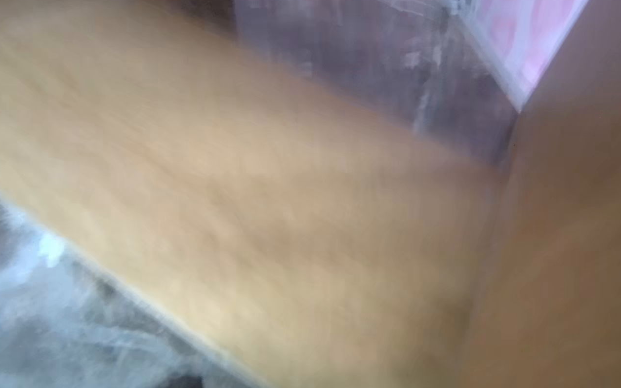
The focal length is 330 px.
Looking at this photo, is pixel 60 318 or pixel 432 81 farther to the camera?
pixel 432 81

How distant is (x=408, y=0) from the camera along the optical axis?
0.37 metres

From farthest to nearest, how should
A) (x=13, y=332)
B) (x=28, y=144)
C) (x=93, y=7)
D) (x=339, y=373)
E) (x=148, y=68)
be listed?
1. (x=93, y=7)
2. (x=148, y=68)
3. (x=28, y=144)
4. (x=13, y=332)
5. (x=339, y=373)

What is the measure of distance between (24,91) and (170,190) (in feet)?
0.35

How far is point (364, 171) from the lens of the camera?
0.17 metres

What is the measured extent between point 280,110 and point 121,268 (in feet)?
0.35

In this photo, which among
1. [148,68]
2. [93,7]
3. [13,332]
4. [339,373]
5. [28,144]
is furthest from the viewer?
[93,7]

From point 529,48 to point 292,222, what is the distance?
11.77 inches

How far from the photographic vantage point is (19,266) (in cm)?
16.1

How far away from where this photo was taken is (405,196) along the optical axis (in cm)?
16.3

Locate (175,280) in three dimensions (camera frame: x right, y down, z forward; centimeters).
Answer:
(-5.2, 3.2, 13.8)

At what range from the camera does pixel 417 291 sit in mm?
136

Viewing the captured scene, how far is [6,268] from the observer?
6.33 inches

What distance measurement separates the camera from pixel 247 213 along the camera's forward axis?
157 millimetres

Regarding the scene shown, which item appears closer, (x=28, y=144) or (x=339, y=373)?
(x=339, y=373)

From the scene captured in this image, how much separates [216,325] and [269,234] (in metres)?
0.04

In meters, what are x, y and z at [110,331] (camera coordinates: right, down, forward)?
(-0.079, 0.052, 0.145)

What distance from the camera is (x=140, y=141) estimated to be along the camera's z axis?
0.596ft

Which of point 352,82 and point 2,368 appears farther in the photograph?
point 352,82

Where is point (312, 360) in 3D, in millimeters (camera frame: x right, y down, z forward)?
(1, 57, 120)

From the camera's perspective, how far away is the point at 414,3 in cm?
36.6

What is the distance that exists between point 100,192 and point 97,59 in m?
0.10

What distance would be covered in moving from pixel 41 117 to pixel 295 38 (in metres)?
0.18
